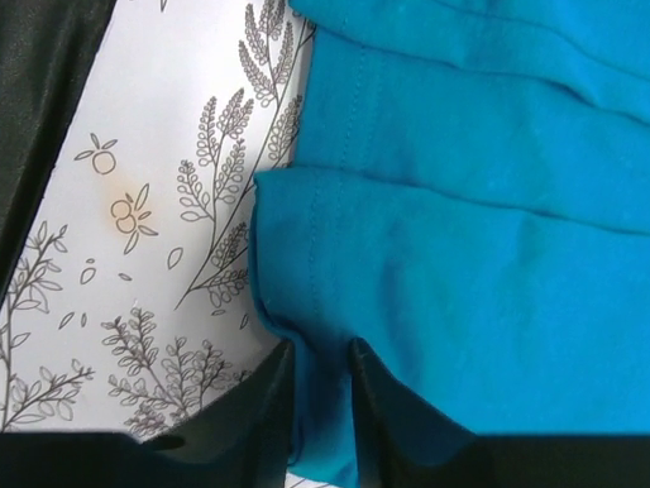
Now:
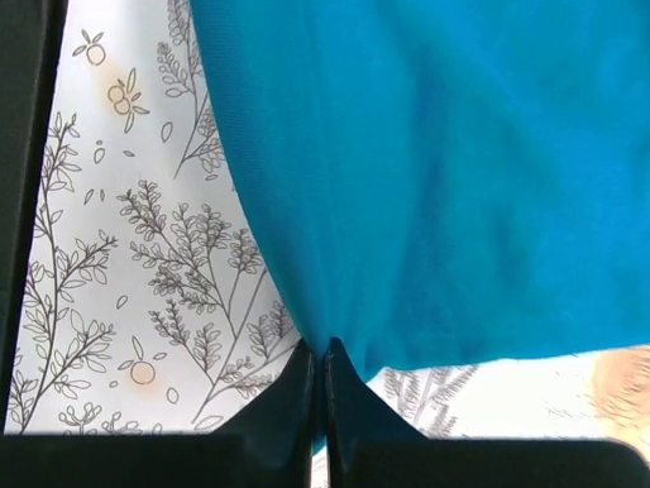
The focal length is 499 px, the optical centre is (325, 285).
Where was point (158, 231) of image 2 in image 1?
[146, 366]
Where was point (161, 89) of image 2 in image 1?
[176, 210]
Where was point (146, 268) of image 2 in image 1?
[124, 406]
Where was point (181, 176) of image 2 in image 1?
[183, 308]
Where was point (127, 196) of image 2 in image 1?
[114, 324]
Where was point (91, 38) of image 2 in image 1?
[101, 144]
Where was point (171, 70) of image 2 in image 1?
[191, 191]
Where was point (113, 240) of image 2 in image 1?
[88, 372]
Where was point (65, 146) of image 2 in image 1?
[46, 260]
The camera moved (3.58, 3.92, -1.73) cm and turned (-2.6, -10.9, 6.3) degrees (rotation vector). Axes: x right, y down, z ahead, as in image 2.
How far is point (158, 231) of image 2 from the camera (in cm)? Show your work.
Same point in image 1: (146, 366)
Lens distortion: small
With the camera's turn undone = (146, 366) rotated by (2.6, 10.9, -6.3) degrees = (256, 353)
Disparity in y = 353 − 231 = 122 px
Pixels from centre = 353 − 285 = 68 px
Depth = (focal length × move down − pixels from centre × move ahead) ÷ disparity = (499 × 3.92 − 68 × (-1.73)) ÷ 122 = (1956.08 − (-117.64)) ÷ 122 = 2073.72 ÷ 122 = 17.0 cm
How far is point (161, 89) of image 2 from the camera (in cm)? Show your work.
Same point in image 1: (176, 210)
Lens distortion: small
With the camera's turn undone = (176, 210) rotated by (2.6, 10.9, -6.3) degrees = (266, 201)
Disparity in y = 201 − 89 = 112 px
Pixels from centre = 201 − 285 = -84 px
Depth = (focal length × move down − pixels from centre × move ahead) ÷ disparity = (499 × 3.92 − (-84) × (-1.73)) ÷ 112 = (1956.08 − 145.32) ÷ 112 = 1810.76 ÷ 112 = 16.2 cm
